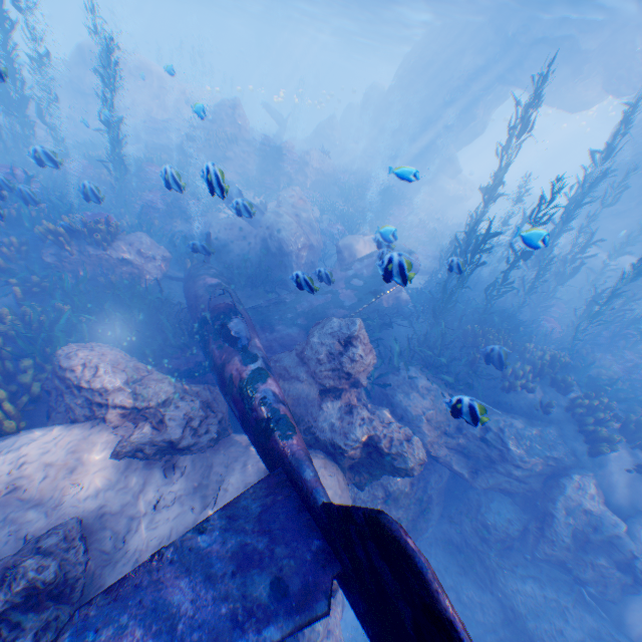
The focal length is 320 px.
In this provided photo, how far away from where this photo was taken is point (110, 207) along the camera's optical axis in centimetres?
1348

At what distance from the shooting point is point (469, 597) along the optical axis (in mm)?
9570

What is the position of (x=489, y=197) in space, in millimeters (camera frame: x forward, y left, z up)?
(11117, -5819, 4291)

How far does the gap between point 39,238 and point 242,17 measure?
186 feet

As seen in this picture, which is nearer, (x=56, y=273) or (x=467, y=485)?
(x=56, y=273)

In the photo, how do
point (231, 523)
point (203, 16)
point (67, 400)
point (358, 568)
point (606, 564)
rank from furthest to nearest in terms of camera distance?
point (203, 16)
point (606, 564)
point (67, 400)
point (231, 523)
point (358, 568)

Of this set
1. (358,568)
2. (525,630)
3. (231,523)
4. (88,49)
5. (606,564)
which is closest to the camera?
(358,568)

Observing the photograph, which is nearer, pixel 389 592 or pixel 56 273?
pixel 389 592

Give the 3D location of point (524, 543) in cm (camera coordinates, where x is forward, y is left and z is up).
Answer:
(875, -554, -606)

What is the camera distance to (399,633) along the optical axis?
265 cm

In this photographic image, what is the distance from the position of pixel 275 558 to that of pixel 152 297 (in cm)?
738

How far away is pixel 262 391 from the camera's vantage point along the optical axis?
511 centimetres

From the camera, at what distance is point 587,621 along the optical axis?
7.82 m

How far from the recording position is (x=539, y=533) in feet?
27.3

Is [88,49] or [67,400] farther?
[88,49]

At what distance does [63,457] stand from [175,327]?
13.6ft

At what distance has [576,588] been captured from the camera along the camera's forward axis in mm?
8164

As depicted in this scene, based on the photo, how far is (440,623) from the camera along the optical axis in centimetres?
212

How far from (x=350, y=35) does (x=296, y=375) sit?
4663 centimetres

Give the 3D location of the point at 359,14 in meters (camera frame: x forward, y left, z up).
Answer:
(28.34, -3.41, 27.06)

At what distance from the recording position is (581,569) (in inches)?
306

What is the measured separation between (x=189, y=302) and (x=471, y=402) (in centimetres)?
732

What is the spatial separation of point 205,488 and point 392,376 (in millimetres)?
5767
